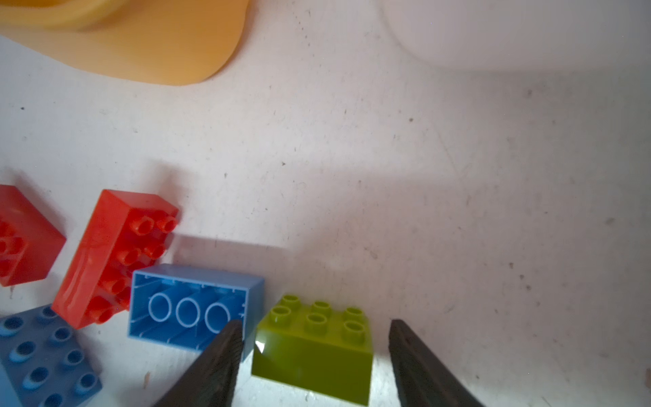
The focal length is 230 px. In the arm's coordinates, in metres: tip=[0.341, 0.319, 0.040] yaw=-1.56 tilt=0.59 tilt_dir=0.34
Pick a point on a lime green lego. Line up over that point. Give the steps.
Lime green lego: at (313, 349)
Spot straight below the gripper: (311, 329)
Offset right in the image ≈ 0.001 m
Offset up in the image ≈ -0.006 m
Image right, in the arm's axes = (cos(yaw), sin(yaw)) = (cos(-1.56), sin(-1.56)) = (0.011, -1.000)
Image up, in the arm's axes = (-sin(yaw), cos(yaw)) = (1.000, 0.011)
Move = offset right · image right + offset up · image up = 0.001 · (0.011, -1.000) + (-0.006) · (1.000, 0.011) = (-0.006, -0.001) m
Target = tip + move = (0.341, 0.319) + (-0.006, -0.001) = (0.335, 0.318) m
Length of the move = √((-0.006)² + (-0.001)²) = 0.006 m
Already lined up (within 0.02 m)? 0.006 < 0.02, so yes
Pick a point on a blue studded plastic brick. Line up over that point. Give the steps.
Blue studded plastic brick: at (48, 376)
Spot straight below the gripper: (311, 329)
Offset right in the image ≈ -0.152 m
Offset up in the image ≈ -0.038 m
Image right, in the arm's axes = (cos(yaw), sin(yaw)) = (cos(-1.56), sin(-1.56)) = (0.011, -1.000)
Image up, in the arm's axes = (-sin(yaw), cos(yaw)) = (1.000, 0.011)
Move = offset right · image right + offset up · image up = -0.152 · (0.011, -1.000) + (-0.038) · (1.000, 0.011) = (-0.040, 0.152) m
Target = tip + move = (0.341, 0.319) + (-0.040, 0.152) = (0.301, 0.471) m
Length of the move = √((-0.040)² + 0.152²) = 0.157 m
Already lined up (within 0.02 m)? 0.157 ≥ 0.02, so no
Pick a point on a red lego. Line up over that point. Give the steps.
Red lego: at (132, 222)
Spot straight below the gripper: (311, 329)
Offset right in the image ≈ -0.092 m
Offset up in the image ≈ 0.043 m
Image right, in the arm's axes = (cos(yaw), sin(yaw)) = (cos(-1.56), sin(-1.56)) = (0.011, -1.000)
Image up, in the arm's axes = (-sin(yaw), cos(yaw)) = (1.000, 0.011)
Move = offset right · image right + offset up · image up = -0.092 · (0.011, -1.000) + 0.043 · (1.000, 0.011) = (0.042, 0.092) m
Target = tip + move = (0.341, 0.319) + (0.042, 0.092) = (0.383, 0.411) m
Length of the move = √(0.042² + 0.092²) = 0.101 m
Already lined up (within 0.02 m)? 0.101 ≥ 0.02, so no
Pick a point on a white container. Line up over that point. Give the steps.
White container: at (466, 34)
Spot straight below the gripper: (311, 329)
Offset right in the image ≈ 0.073 m
Offset up in the image ≈ 0.127 m
Image right, in the arm's axes = (cos(yaw), sin(yaw)) = (cos(-1.56), sin(-1.56)) = (0.011, -1.000)
Image up, in the arm's axes = (-sin(yaw), cos(yaw)) = (1.000, 0.011)
Move = offset right · image right + offset up · image up = 0.073 · (0.011, -1.000) + 0.127 · (1.000, 0.011) = (0.128, -0.072) m
Target = tip + move = (0.341, 0.319) + (0.128, -0.072) = (0.469, 0.247) m
Length of the move = √(0.128² + (-0.072)²) = 0.147 m
Already lined up (within 0.02 m)? 0.147 ≥ 0.02, so no
